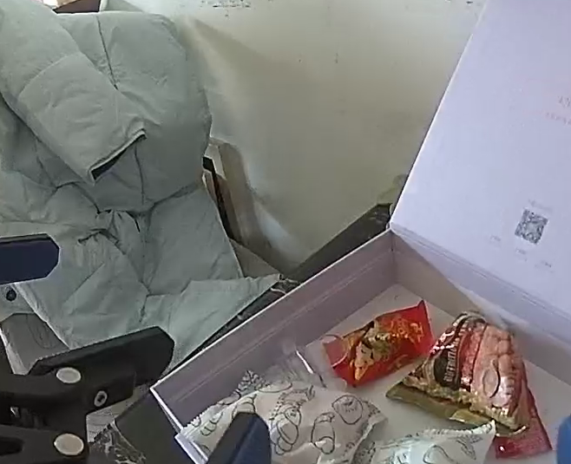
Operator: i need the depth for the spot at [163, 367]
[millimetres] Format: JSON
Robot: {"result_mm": 176}
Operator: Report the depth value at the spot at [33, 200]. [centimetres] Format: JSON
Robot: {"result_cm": 73.2}
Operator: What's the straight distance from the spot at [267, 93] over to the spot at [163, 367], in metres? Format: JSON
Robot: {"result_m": 0.683}
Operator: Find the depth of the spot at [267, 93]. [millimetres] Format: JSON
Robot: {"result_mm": 809}
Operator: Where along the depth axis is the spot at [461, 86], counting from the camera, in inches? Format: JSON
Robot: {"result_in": 15.3}
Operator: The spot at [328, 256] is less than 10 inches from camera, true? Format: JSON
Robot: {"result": false}
